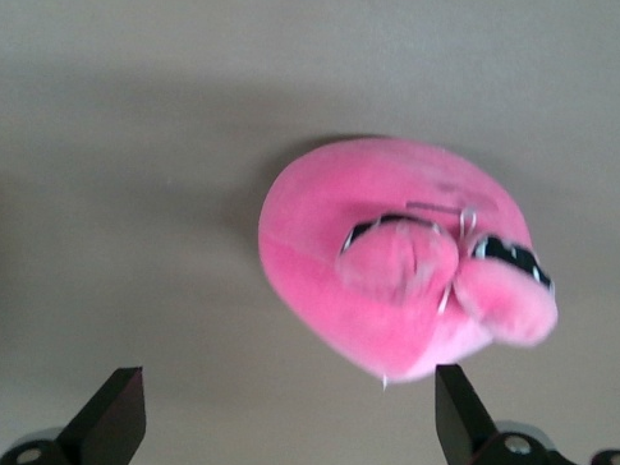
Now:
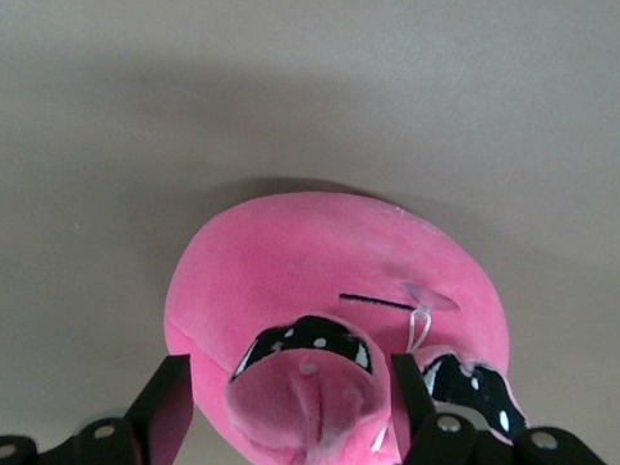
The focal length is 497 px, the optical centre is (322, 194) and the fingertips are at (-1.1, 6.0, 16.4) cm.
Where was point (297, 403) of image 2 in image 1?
[397, 254]
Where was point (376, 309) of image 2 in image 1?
[434, 213]
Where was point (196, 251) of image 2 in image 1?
[284, 181]
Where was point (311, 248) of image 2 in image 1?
[380, 173]
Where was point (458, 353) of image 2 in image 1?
[499, 236]
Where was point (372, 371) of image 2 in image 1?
[444, 239]
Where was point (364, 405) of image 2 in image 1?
[444, 253]
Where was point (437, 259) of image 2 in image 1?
[475, 182]
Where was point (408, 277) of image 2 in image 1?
[455, 192]
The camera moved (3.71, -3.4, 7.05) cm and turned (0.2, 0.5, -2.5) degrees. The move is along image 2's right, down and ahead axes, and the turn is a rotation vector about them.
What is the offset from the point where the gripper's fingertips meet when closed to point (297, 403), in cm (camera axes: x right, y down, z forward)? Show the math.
Same point in image 1: (397, 254)
Lens distortion: small
Without the rotation = (397, 254) rotated by (-0.2, -0.5, 2.5) degrees = (390, 259)
Parallax in y = 259 - 403 = -144 px
Pixels from centre = 259 - 194 = 65 px
Depth = (focal length × move down - pixels from centre × move ahead) / parallax = (497 × (-3.4) - 65 × 7.05) / (-144) = (-1689.8 - 458.25) / (-144) = -2148.05 / (-144) = 14.9 cm
Right of the camera = (x - centre x) × depth / focal length = (297 - 322) × 14.9 / 497 = -0.7 cm
Down from the camera = (y - centre y) × depth / focal length = (403 - 194) × 14.9 / 497 = 6.3 cm
From the fingertips = (right, down, depth) - fingertips = (-0.7, 6.3, 14.9) - (-1.1, 6.0, 16.4) = (0.4, 0.3, -1.5) cm
Would closing now pinch that exact spot? yes
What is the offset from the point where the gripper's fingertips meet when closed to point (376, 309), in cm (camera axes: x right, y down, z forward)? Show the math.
Same point in image 1: (434, 213)
Lens distortion: small
Without the rotation = (434, 213) rotated by (-0.2, -0.5, 2.5) degrees = (428, 219)
Parallax in y = 219 - 309 = -90 px
Pixels from centre = 219 - 194 = 25 px
Depth = (focal length × move down - pixels from centre × move ahead) / parallax = (497 × (-3.4) - 25 × 7.05) / (-90) = (-1689.8 - 176.25) / (-90) = -1866.05 / (-90) = 20.7 cm
Right of the camera = (x - centre x) × depth / focal length = (376 - 322) × 20.7 / 497 = 2.2 cm
Down from the camera = (y - centre y) × depth / focal length = (309 - 194) × 20.7 / 497 = 4.8 cm
From the fingertips = (right, down, depth) - fingertips = (2.2, 4.8, 20.7) - (-1.1, 6.0, 16.4) = (3.3, -1.2, 4.3) cm
Would closing now pinch that exact spot? no
